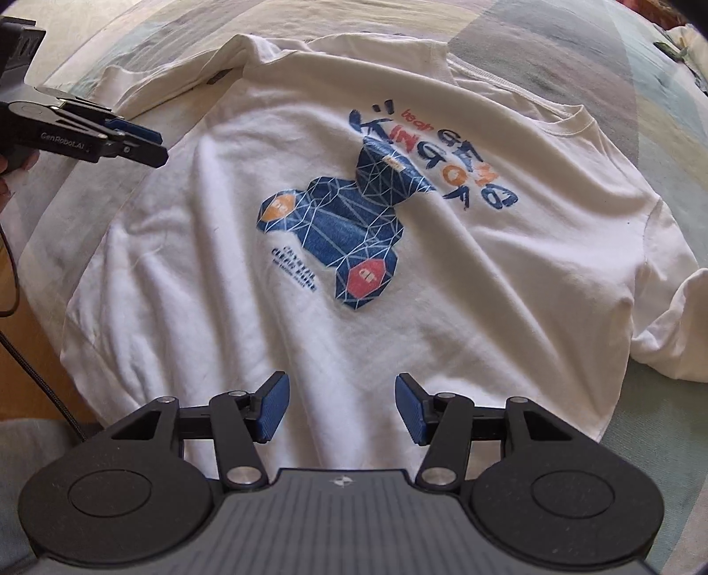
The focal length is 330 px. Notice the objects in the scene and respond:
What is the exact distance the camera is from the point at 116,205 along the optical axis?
0.259m

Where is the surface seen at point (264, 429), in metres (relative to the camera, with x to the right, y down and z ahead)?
(-0.024, 0.038, 0.092)

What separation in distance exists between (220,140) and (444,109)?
20.2 centimetres

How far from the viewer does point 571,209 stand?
0.200 m

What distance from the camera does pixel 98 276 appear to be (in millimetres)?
237

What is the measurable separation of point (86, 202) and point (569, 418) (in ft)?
1.548

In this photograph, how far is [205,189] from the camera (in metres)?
0.244

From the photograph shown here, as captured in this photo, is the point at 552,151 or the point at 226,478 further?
the point at 552,151

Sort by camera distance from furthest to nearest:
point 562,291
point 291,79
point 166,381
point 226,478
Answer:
1. point 291,79
2. point 166,381
3. point 562,291
4. point 226,478

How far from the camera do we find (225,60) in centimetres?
27.5

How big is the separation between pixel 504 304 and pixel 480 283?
20 mm

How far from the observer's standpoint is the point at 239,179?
0.243m

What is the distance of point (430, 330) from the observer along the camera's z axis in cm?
18.7

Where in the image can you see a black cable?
[29, 369]

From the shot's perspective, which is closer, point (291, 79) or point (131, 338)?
point (131, 338)

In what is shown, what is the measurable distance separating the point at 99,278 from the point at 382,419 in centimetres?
26.3

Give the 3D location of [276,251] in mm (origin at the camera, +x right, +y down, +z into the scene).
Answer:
(-44, -34, 209)

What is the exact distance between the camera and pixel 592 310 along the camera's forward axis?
15.9 cm
